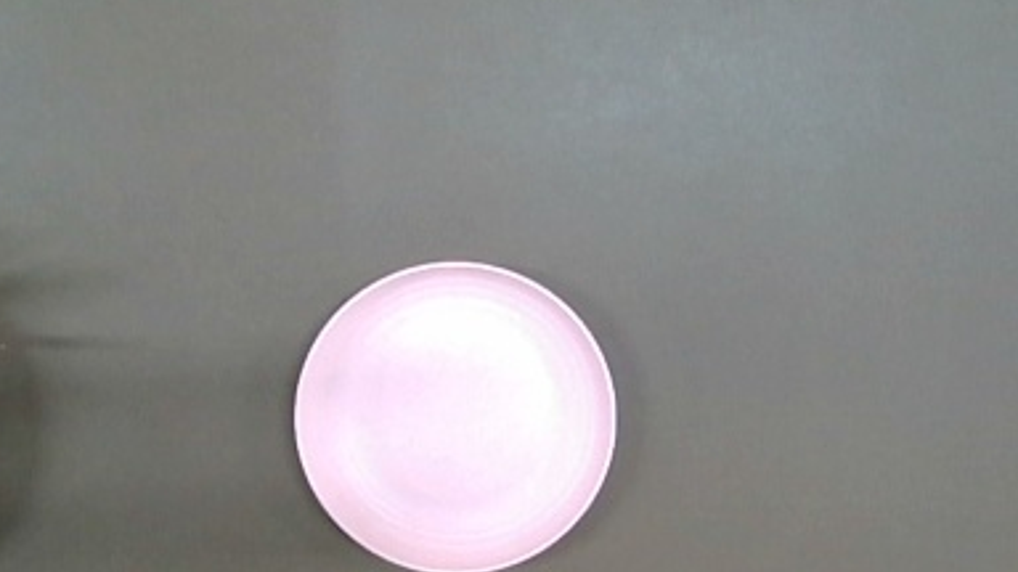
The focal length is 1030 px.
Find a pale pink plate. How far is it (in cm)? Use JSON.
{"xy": [454, 417], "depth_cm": 64.9}
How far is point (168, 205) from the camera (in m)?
0.626
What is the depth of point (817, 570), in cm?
68.4
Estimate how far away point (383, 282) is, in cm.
62.3
